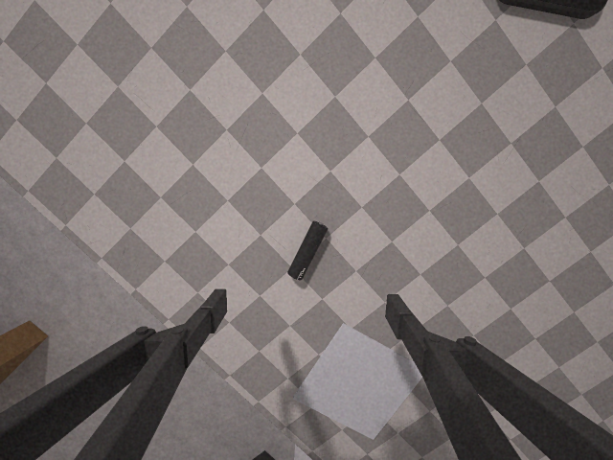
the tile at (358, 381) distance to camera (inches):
10.2
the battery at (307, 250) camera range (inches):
8.7
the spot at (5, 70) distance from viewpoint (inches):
8.3
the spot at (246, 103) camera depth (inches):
8.3
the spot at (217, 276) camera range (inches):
9.5
